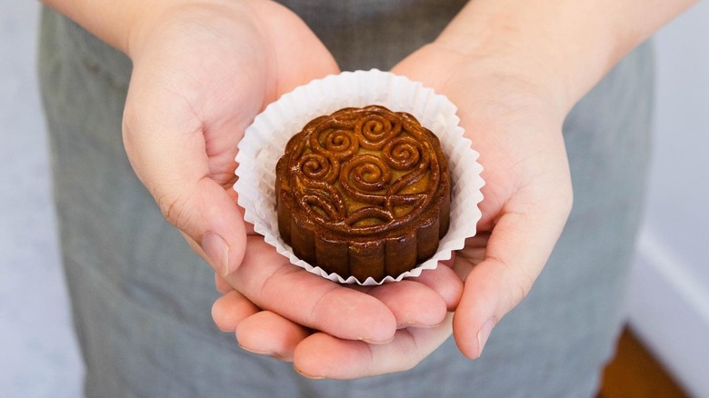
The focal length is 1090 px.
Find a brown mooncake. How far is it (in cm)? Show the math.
Pixel: (363, 193)
Edges: (275, 193), (450, 191)
Size in pixels = √((450 - 275)² + (193 - 191)²) = 175 px
True size ≈ 5.1 cm
Distance = focal length · true size / size in pixels = 1090 · 5.1 / 175 = 31.8 cm
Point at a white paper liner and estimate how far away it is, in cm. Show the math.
Pixel: (330, 102)
Edges: (239, 147), (475, 160)
Size in pixels = √((475 - 239)² + (160 - 147)²) = 236 px
True size ≈ 7.4 cm
Distance = focal length · true size / size in pixels = 1090 · 7.4 / 236 = 34.2 cm
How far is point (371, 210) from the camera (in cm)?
31.5
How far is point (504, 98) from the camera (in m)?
0.33
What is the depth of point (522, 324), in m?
0.39
